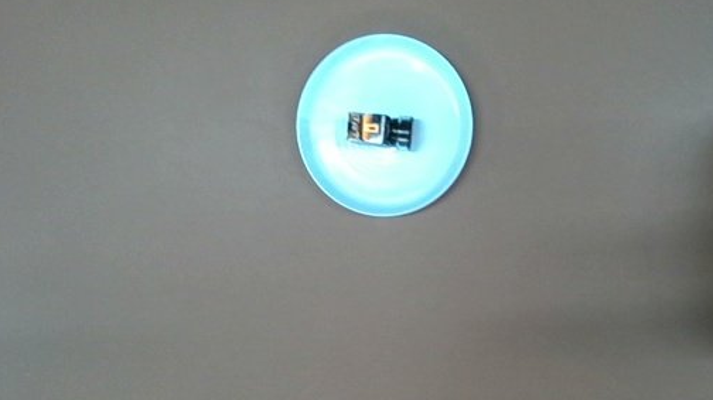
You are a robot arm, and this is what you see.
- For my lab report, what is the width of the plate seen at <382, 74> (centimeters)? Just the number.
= 18.4
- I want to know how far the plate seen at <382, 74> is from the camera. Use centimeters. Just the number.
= 57.4
